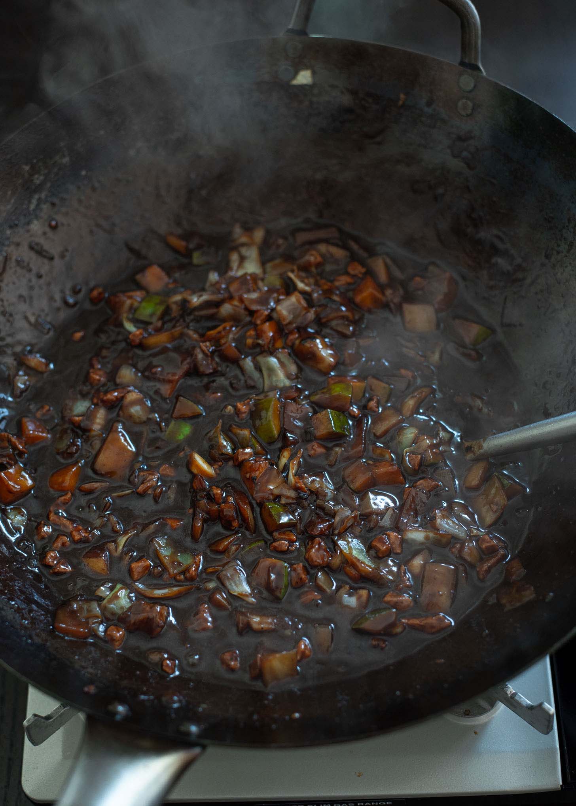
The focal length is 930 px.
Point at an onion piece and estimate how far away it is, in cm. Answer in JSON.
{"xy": [163, 591], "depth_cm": 50.1}
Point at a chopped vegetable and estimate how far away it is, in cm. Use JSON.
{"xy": [489, 502], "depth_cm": 51.9}
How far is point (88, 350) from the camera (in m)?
0.585
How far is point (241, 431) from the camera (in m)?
0.537
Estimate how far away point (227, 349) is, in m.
0.566
